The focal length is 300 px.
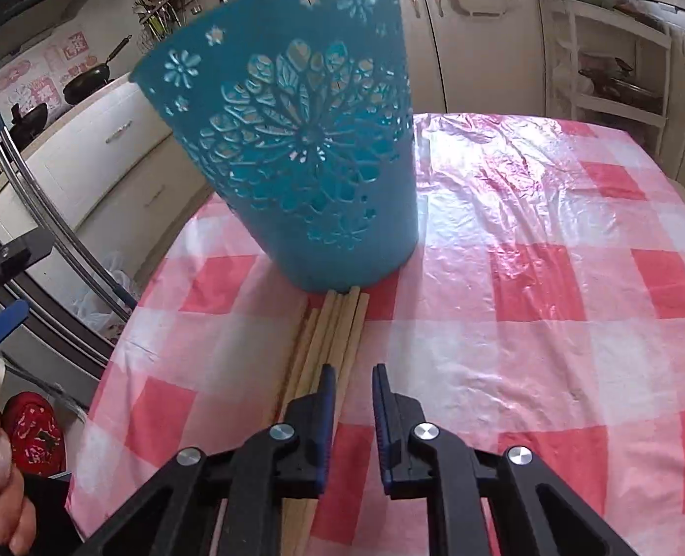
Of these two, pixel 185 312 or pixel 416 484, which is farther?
pixel 185 312

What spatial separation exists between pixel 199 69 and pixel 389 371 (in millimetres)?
150

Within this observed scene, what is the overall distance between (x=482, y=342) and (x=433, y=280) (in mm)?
47

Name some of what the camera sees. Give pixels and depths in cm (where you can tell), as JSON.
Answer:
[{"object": "white rack", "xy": [611, 70]}, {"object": "teal perforated holder", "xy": [301, 158], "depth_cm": 11.0}, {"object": "pink checked tablecloth", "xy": [552, 316], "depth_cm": 12.9}]

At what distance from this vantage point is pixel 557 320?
12.7 cm

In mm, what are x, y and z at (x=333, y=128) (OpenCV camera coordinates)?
(-4, -56, 103)

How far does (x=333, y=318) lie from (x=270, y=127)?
0.350ft

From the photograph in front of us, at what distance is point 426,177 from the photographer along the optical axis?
0.766 feet

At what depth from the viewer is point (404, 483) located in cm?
6.0

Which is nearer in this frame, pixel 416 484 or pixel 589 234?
pixel 416 484

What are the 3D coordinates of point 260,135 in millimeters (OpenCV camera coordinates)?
(-30, -53, 99)

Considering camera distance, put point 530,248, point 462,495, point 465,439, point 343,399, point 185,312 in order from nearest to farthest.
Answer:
point 462,495
point 465,439
point 343,399
point 530,248
point 185,312

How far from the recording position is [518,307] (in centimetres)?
14.0

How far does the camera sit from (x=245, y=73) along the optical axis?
0.08 metres

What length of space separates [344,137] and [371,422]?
0.12 m

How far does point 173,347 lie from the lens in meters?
0.19

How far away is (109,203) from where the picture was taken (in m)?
0.86

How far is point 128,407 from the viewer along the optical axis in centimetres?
16.5
